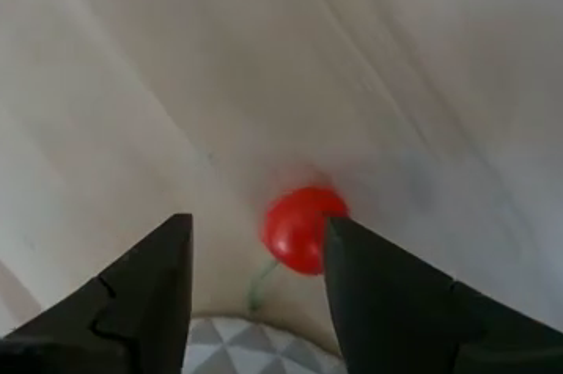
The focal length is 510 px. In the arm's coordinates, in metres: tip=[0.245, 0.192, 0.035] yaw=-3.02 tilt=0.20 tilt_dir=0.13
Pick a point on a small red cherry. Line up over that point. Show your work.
Small red cherry: at (304, 227)
Spot straight below the gripper: (285, 170)
Offset right in the image ≈ 0.007 m
Offset up in the image ≈ -0.011 m
Image right, in the arm's axes = (cos(yaw), sin(yaw)) = (cos(-3.02), sin(-3.02)) = (-0.993, -0.121)
Image up, in the arm's axes = (-sin(yaw), cos(yaw)) = (0.121, -0.993)
Move = offset right × image right + offset up × image up = 0.007 × (-0.993, -0.121) + (-0.011) × (0.121, -0.993) = (-0.008, 0.010) m
Goal = tip + move = (0.245, 0.192) + (-0.008, 0.010) = (0.237, 0.202) m
Length of the move = √((-0.008)² + 0.010²) = 0.013 m
Lined up before the move (within 0.02 m)? 0.013 < 0.02, so yes
